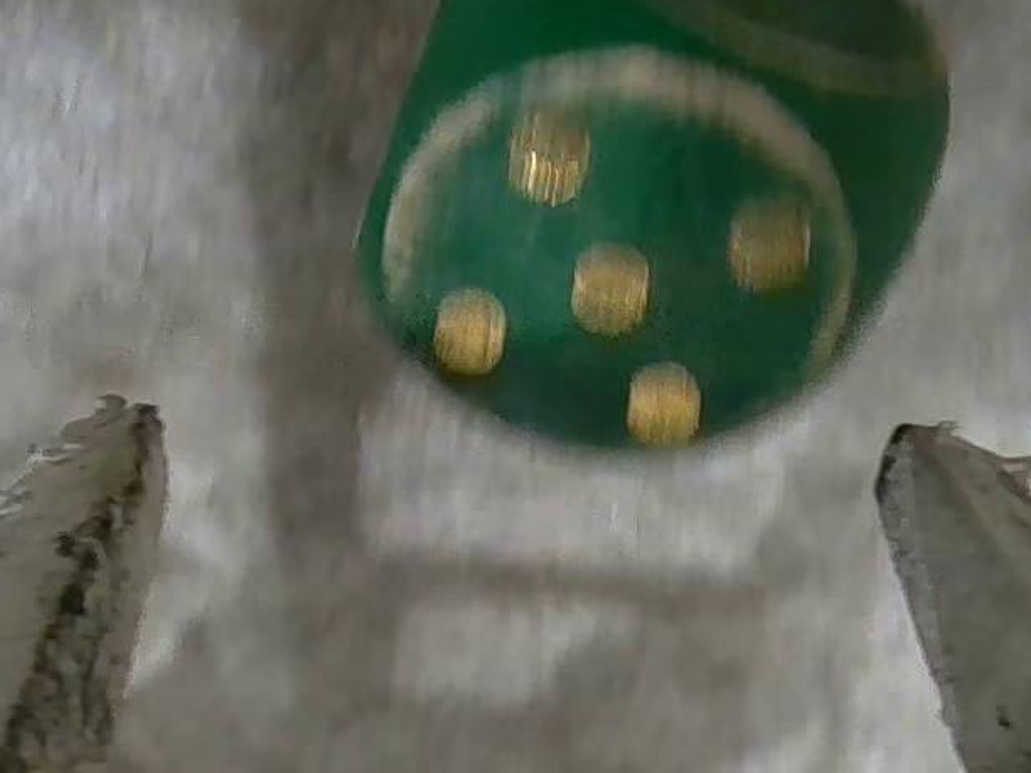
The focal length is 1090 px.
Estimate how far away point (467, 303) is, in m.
0.109
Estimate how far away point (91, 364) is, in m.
0.196
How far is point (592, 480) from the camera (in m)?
0.192
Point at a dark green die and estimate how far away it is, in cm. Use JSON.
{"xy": [651, 199], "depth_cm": 9.7}
